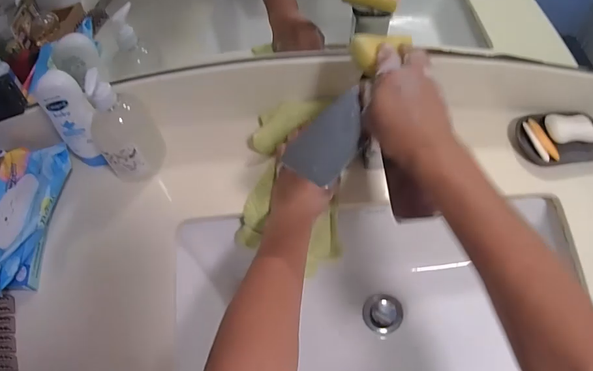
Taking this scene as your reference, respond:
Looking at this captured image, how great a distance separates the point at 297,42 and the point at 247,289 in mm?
388

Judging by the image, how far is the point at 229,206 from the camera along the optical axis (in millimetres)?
516

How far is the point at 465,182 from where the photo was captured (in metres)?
0.268

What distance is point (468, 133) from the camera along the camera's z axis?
0.539 metres

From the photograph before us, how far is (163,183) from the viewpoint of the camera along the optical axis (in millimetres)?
538

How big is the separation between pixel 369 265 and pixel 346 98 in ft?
0.967

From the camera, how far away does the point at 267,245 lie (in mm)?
389

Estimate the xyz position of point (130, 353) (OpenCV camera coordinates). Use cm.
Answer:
(-19.6, 17.9, 40.2)

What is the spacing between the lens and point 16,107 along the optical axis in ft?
1.556

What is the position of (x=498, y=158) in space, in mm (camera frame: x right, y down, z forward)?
(281, -45, 518)

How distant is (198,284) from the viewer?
0.487m

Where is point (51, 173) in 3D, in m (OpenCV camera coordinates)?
(-0.334, -0.029, 0.475)

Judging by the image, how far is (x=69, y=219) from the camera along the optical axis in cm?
50.6

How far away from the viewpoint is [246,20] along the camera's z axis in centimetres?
89.7

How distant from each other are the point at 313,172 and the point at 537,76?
1.277 ft
